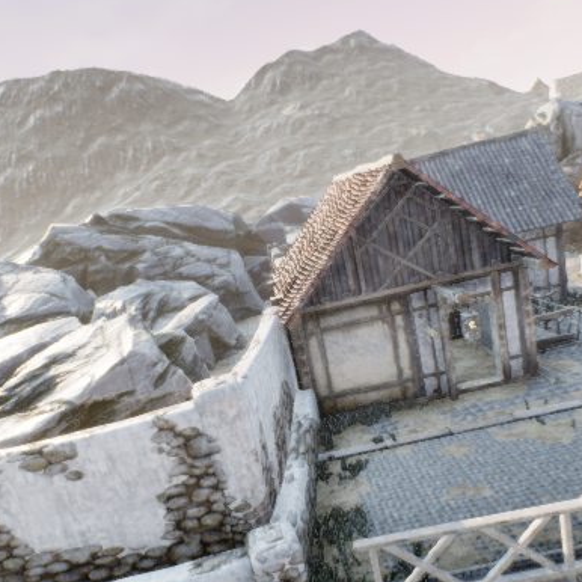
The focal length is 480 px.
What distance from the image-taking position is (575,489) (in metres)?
8.22

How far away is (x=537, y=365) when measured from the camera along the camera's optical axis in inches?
492

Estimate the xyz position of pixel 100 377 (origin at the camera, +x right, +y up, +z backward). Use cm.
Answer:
(-447, -204, -1088)

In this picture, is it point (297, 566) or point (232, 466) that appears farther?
point (232, 466)

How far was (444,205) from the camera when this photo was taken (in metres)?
11.3

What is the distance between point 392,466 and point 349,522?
2106mm

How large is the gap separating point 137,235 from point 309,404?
20.4m

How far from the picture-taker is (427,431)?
10806mm

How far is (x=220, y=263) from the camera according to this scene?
27344 mm

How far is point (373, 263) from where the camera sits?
11.5 metres

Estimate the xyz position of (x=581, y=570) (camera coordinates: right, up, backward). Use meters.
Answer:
(3.81, -3.71, -6.43)

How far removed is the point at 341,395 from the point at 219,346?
855cm

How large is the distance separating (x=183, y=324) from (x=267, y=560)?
1332 cm

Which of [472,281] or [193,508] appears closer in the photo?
[193,508]

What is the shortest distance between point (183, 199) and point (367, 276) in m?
68.6

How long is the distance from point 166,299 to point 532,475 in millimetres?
16640

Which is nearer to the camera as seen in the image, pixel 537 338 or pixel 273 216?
pixel 537 338

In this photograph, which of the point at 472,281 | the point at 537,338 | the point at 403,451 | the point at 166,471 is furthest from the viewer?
the point at 537,338

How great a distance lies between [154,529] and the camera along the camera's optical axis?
7.24 metres

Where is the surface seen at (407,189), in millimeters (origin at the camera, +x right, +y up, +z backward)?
(2591, 2258, -11238)

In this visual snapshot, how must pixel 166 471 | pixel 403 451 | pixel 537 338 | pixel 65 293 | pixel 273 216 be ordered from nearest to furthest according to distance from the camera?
pixel 166 471, pixel 403 451, pixel 537 338, pixel 65 293, pixel 273 216

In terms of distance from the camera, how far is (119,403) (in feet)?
35.6

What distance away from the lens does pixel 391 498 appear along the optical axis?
8849 mm
